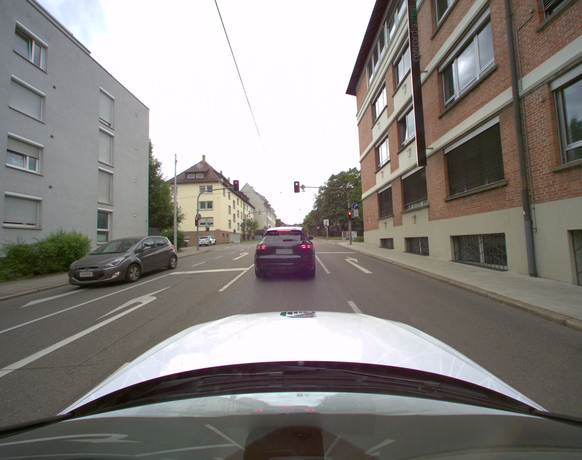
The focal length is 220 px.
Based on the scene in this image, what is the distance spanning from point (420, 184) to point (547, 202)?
6.08 metres

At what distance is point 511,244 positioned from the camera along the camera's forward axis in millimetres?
6555

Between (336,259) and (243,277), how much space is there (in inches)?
218

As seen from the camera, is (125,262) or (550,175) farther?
(125,262)

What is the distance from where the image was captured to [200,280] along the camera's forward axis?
694 centimetres

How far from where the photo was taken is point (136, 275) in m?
7.78

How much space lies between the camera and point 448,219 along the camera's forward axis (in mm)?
9231

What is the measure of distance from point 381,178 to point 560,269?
11850 millimetres

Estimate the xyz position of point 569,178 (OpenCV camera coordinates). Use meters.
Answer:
(6.44, -1.17, 5.10)

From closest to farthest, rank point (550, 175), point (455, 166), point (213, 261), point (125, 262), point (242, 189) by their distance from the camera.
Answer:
1. point (550, 175)
2. point (125, 262)
3. point (455, 166)
4. point (213, 261)
5. point (242, 189)

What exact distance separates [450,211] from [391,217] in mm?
5586

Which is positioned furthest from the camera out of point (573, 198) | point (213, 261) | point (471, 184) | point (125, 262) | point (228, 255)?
point (228, 255)

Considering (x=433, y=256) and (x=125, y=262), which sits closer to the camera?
(x=125, y=262)

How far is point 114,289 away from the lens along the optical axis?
658 cm

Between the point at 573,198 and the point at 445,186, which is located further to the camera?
the point at 445,186

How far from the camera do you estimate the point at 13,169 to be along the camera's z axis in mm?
10067

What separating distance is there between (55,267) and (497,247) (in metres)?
16.9

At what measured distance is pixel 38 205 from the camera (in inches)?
438

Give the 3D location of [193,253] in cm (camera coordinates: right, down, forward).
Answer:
(-830, 200, 1777)

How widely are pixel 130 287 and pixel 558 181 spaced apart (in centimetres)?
1202

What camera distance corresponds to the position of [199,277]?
7602 millimetres

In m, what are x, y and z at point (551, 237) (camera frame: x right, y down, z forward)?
(6.50, 0.21, 5.51)

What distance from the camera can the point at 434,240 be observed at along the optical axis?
10.2 m
